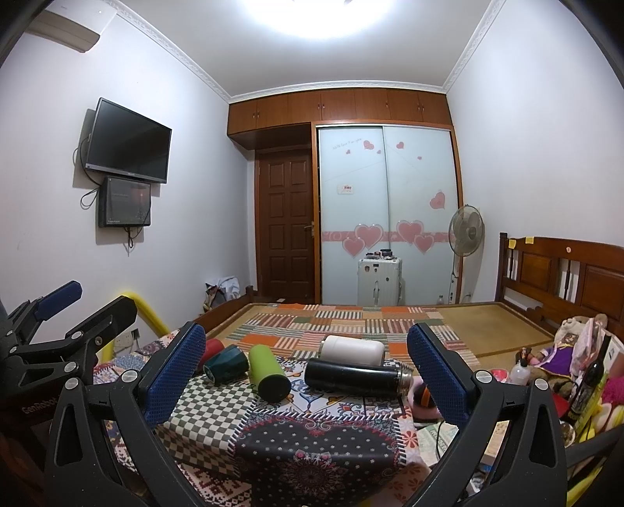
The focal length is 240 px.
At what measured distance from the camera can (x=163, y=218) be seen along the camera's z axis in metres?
1.587

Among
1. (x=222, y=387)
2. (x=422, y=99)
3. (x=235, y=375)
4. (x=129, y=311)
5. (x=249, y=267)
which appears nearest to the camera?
(x=129, y=311)

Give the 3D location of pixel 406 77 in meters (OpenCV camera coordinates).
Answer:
(1.086, -1.943, 1.862)

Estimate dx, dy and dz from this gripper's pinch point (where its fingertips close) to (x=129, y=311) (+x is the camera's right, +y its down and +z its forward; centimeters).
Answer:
(-10.7, -0.5, -1.4)

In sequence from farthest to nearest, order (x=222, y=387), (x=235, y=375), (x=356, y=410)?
(x=235, y=375) > (x=222, y=387) > (x=356, y=410)

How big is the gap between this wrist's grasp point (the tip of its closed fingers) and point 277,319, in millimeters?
1325

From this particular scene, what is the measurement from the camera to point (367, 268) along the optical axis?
202.2 cm

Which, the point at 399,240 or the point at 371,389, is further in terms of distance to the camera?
the point at 399,240

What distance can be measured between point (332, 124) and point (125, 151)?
198.5 cm

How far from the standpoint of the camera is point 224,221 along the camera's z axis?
101.49 inches

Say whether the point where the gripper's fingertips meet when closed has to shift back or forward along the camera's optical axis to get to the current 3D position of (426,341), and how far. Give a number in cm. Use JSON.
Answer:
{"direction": "back", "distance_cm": 3.4}

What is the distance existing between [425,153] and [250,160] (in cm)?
227.1

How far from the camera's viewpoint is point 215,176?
2.337 metres

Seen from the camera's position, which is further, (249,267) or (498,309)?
(249,267)

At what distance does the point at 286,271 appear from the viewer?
318.0cm

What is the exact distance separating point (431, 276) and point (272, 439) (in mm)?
2357

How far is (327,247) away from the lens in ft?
8.045

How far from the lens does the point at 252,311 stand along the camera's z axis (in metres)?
1.539

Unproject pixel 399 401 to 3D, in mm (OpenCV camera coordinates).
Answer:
(180, 271, 374)

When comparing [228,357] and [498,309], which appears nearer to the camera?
[228,357]

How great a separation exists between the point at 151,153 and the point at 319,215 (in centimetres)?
167.3

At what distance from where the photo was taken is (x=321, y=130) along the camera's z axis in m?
2.318

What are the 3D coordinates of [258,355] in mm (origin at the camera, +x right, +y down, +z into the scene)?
(-102, 212, 493)

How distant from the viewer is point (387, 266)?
6.425 feet

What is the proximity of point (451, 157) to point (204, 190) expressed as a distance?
257.2cm

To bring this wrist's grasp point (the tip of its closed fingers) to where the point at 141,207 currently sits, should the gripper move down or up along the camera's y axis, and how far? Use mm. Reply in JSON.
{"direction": "up", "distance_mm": 368}

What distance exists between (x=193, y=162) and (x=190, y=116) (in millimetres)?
459
